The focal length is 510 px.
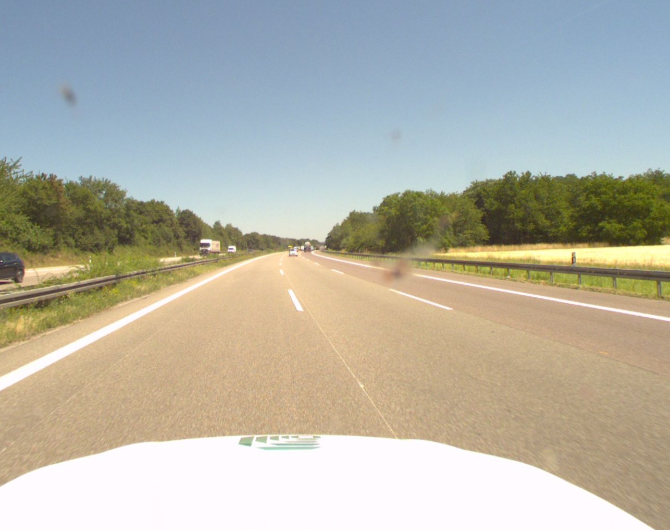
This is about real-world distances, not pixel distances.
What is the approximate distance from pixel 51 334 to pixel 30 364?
8.24 ft

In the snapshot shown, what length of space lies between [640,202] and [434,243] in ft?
100.0

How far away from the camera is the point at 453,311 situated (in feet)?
41.9

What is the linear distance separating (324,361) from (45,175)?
6458 centimetres

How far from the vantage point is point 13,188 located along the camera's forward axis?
54.1m

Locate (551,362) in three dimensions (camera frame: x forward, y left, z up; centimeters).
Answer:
(724, -282, -127)

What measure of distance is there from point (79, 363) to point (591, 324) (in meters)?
9.52

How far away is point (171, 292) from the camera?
59.4 feet

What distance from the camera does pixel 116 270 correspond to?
56.5 feet

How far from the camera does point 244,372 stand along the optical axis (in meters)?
6.20

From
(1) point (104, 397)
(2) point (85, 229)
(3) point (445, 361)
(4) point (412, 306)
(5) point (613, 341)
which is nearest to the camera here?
(1) point (104, 397)

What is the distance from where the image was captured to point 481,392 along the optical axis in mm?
5749

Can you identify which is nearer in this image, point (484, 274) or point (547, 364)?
point (547, 364)

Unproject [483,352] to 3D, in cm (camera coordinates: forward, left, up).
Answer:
(789, -212, -126)

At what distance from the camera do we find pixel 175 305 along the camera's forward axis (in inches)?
539

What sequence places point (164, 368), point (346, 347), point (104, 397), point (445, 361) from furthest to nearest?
1. point (346, 347)
2. point (445, 361)
3. point (164, 368)
4. point (104, 397)

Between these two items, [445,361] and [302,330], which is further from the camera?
[302,330]

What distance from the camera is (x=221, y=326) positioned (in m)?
9.99

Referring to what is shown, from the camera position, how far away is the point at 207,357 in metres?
7.14

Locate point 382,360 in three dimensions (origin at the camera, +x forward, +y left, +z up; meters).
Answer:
(7.16, -0.59, -1.29)

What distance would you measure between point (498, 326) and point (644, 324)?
9.62ft

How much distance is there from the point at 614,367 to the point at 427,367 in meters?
2.38

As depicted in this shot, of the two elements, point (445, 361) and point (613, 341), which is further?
point (613, 341)
